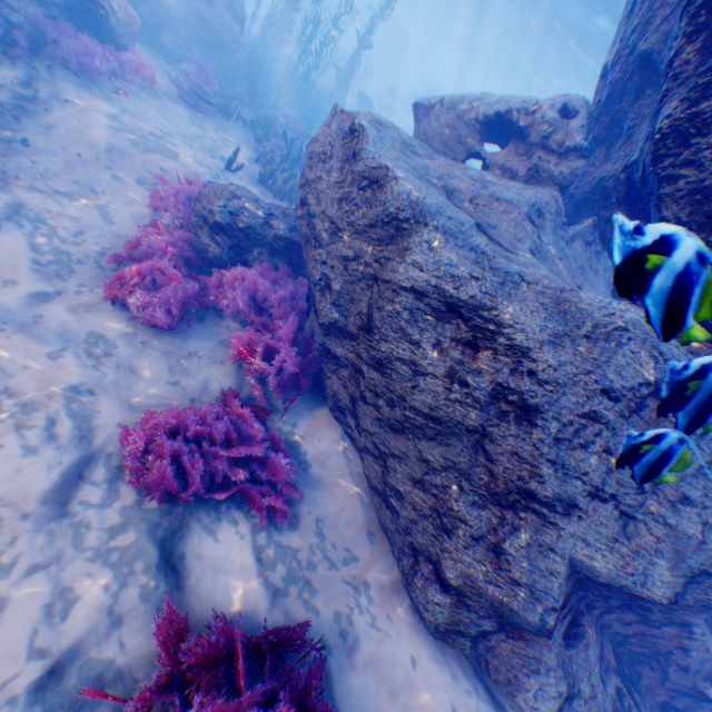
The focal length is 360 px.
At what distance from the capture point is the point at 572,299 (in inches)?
141

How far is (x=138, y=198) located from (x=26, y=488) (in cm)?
569

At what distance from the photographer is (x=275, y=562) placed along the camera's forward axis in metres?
3.72

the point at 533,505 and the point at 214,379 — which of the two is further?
the point at 214,379

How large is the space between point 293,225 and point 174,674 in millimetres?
5840

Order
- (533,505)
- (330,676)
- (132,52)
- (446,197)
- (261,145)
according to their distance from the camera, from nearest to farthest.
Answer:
1. (330,676)
2. (533,505)
3. (446,197)
4. (132,52)
5. (261,145)

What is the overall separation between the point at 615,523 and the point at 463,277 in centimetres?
288

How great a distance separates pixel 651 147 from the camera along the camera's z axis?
11.8 ft

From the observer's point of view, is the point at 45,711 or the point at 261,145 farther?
the point at 261,145

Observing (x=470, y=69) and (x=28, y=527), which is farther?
(x=470, y=69)

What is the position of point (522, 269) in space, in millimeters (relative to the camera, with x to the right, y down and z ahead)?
(1762, -913, 3771)

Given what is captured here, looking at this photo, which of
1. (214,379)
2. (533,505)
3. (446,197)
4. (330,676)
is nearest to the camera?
(330,676)

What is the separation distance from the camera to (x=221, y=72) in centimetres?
1387

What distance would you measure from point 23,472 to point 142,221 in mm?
4816

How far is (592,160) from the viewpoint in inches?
245

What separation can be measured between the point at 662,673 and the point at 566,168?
764cm

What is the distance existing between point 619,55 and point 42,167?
9.61 m

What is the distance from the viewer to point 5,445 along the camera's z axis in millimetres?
3402

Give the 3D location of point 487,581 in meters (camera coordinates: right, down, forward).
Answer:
(1.37, 2.33, 3.69)

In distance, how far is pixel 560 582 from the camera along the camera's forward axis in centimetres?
345

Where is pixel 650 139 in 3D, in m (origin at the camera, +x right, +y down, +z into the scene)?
(3.21, -2.36, 3.88)

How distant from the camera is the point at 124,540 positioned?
129 inches

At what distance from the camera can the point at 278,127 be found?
13.4 m
